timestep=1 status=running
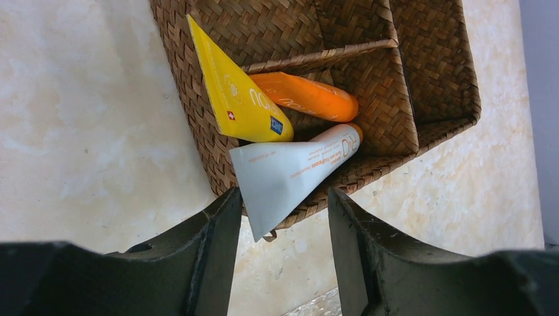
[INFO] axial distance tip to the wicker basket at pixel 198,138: 2.5 in.
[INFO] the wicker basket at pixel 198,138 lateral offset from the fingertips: Left: 2.5 in.
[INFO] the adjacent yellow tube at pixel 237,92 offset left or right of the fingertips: Left: 0.8 in.
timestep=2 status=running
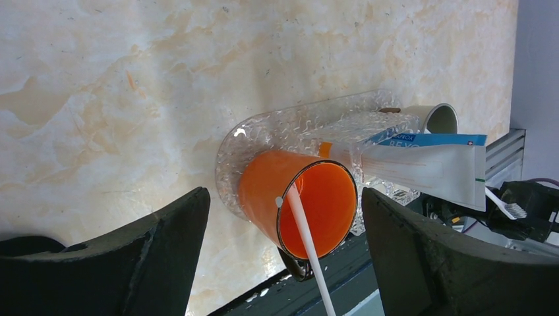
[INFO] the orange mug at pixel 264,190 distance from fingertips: 3.7 in.
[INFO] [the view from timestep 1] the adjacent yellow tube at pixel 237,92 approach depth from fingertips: 0.7 in.
